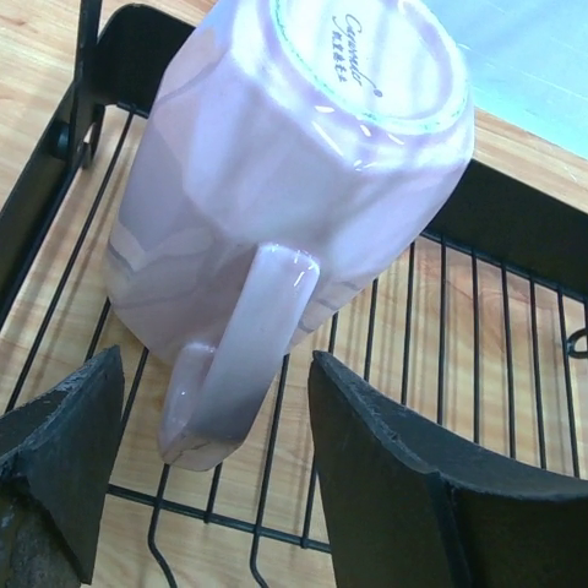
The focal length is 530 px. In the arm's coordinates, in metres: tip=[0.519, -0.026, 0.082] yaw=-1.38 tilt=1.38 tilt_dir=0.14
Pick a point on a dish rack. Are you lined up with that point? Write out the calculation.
Dish rack: at (532, 330)
Where the gripper would land, going straight down: (217, 360)
Offset right in the picture ≈ 0.196 m
Offset up in the picture ≈ 0.064 m
Picture right, in the arm's axes = (cos(yaw), sin(yaw)) = (cos(-1.38), sin(-1.38)) = (0.190, -0.982)
Picture up, in the arm's axes = (-sin(yaw), cos(yaw)) = (0.982, 0.190)
Move = offset right × picture right + offset up × picture up = 0.196 × (0.190, -0.982) + 0.064 × (0.982, 0.190) = (0.100, -0.180) m
Target = tip + move = (0.519, -0.026) + (0.100, -0.180) = (0.619, -0.206) m
Length of the move = √(0.100² + (-0.180)²) = 0.206 m
Lined up (within 0.02 m)? 0.206 ≥ 0.02, so no
